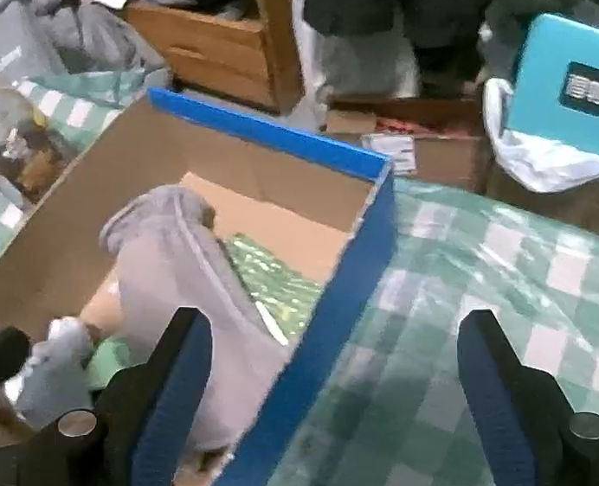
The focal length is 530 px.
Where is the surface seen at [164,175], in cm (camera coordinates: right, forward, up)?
(-12.5, 48.1, 6.1)

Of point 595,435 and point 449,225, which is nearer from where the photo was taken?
point 595,435

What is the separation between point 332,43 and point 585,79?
1.386 ft

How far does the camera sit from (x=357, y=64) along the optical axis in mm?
830

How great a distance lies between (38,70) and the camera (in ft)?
2.182

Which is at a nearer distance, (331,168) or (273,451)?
(273,451)

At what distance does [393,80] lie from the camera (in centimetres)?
88.3

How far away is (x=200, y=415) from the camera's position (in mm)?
327

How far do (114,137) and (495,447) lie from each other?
393 millimetres

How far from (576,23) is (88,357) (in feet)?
1.759

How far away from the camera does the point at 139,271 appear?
14.70 inches

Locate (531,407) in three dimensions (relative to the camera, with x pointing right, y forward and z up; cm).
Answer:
(3.9, 8.2, -2.9)

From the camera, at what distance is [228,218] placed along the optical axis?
0.470 metres

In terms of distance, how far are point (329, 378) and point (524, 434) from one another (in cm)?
30.6

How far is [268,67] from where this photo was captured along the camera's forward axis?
91.9 centimetres

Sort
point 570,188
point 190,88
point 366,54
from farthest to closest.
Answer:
1. point 190,88
2. point 366,54
3. point 570,188

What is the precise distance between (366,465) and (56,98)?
0.540 m

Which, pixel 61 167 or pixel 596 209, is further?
pixel 596 209

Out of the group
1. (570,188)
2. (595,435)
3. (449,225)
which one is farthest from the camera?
(570,188)

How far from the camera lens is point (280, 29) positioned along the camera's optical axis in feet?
2.869

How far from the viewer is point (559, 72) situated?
0.474m

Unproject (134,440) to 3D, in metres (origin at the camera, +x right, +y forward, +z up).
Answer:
(-0.027, 0.080, -0.032)

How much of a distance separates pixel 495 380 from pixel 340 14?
58.2 centimetres
